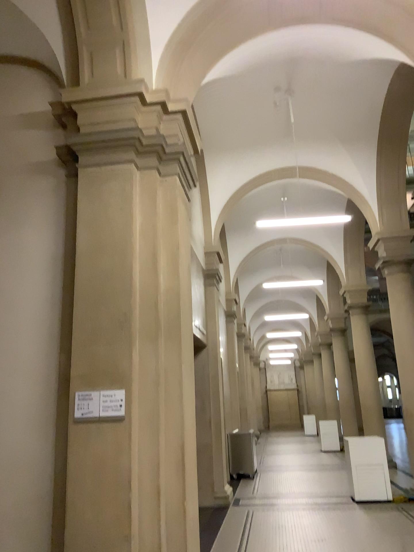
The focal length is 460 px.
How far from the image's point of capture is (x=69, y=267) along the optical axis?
4496mm

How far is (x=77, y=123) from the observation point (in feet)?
15.1

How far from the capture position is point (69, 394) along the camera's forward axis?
12.7 feet

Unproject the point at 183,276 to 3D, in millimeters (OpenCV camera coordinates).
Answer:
(-249, 16, 4676)

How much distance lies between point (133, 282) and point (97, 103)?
1.90 meters

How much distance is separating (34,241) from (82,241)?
2.26 feet

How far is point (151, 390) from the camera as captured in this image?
13.0 feet

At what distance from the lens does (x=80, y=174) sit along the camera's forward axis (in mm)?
4457

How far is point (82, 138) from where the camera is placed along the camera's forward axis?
14.8 ft

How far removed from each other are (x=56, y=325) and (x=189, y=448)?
168cm

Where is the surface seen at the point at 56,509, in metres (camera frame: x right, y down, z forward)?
(-1.22, 1.89, 3.72)

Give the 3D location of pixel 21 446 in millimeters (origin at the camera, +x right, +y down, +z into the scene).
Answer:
(-1651, 1524, 4086)

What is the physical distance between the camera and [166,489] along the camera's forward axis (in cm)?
383

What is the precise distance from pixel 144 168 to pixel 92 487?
2.87m

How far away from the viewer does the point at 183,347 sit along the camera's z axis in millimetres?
4391

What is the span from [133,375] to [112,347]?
0.30 metres

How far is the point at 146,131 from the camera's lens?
181 inches

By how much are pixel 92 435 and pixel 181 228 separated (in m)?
2.18
